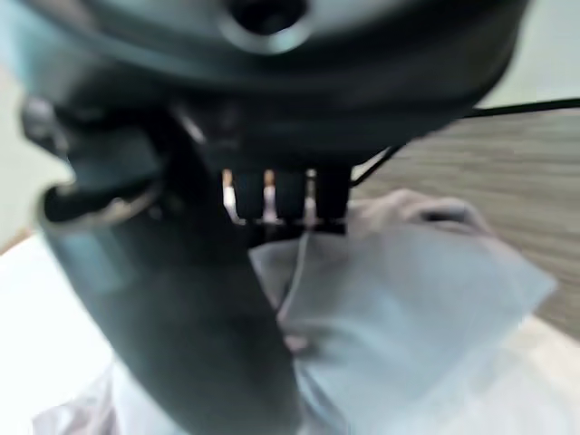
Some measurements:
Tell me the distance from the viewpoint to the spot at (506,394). 10.1 cm.
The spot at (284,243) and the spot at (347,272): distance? They're about 3.0 cm apart.
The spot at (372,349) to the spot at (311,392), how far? Looks like 3.1 cm.
